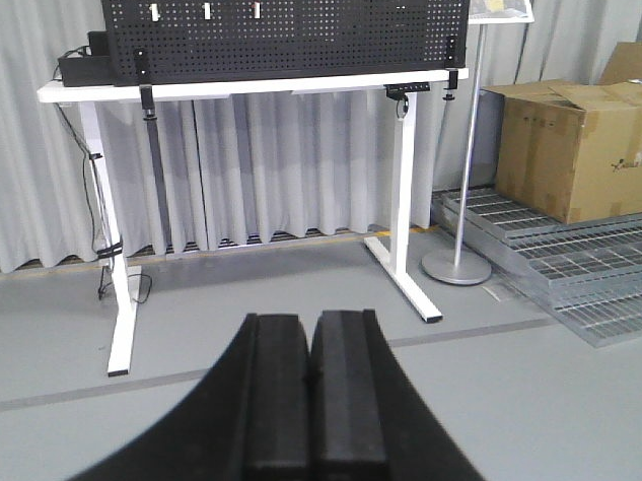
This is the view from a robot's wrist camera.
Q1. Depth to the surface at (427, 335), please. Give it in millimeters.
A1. It's roughly 1685 millimeters from the lens.

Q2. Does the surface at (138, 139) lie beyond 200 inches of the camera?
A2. No

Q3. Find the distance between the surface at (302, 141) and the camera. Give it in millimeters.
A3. Somewhere near 2146 millimeters.

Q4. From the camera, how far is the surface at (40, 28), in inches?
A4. The surface at (40, 28) sits about 68.3 inches away.

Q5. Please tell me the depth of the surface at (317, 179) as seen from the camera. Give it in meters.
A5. The surface at (317, 179) sits about 2.243 meters away.

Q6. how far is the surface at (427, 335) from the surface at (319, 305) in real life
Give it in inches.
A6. Estimated: 15.6 inches.

